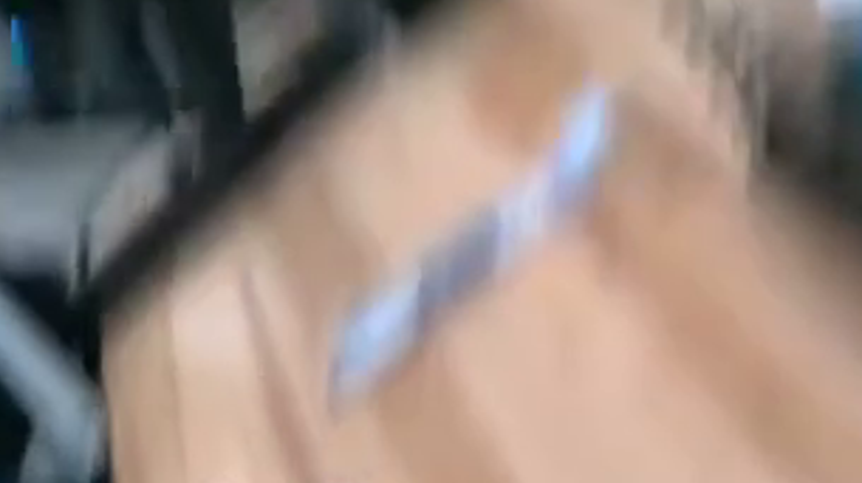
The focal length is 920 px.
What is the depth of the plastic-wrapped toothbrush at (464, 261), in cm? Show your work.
Actual size ~ 20.4 cm
Edges: (330, 391), (611, 121)
Size in the image = sqrt((611 - 330)**2 + (391 - 121)**2) = 390 px
Distance from the camera = focal length * actual size / size in the image = 920 * 20.4 / 390 = 48.1 cm
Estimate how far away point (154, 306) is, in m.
0.667
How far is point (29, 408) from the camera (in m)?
0.710
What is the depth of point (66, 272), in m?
0.704
